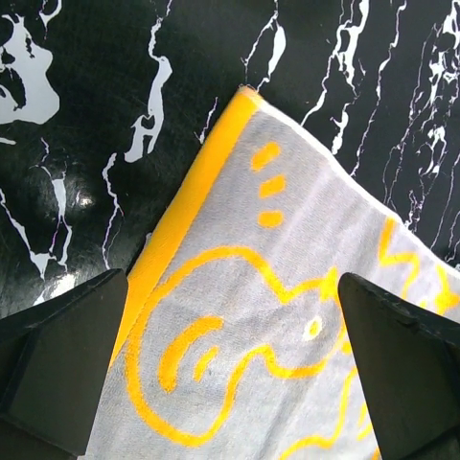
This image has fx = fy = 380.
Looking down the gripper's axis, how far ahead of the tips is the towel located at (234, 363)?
1.2 cm
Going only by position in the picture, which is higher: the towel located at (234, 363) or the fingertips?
the fingertips
